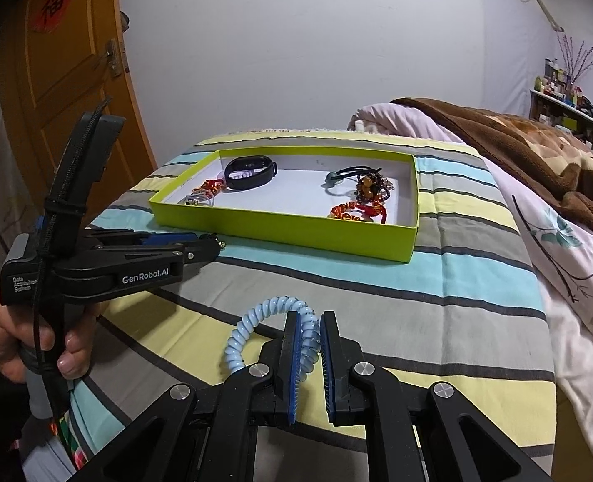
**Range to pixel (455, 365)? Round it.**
Pixel (455, 365) appears at a camera distance of 0.12 meters.

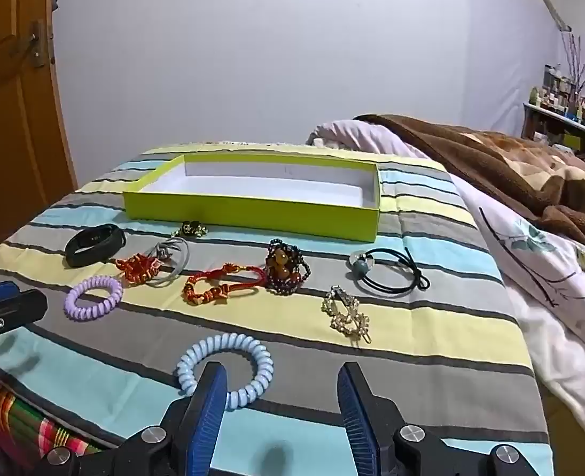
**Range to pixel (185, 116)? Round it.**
Pixel (185, 116) appears at a camera distance of 1.35 meters.

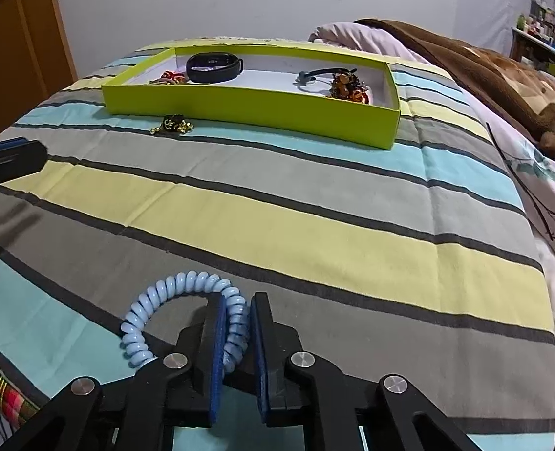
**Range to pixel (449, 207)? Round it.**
Pixel (449, 207) appears at a camera distance of 0.18 meters.

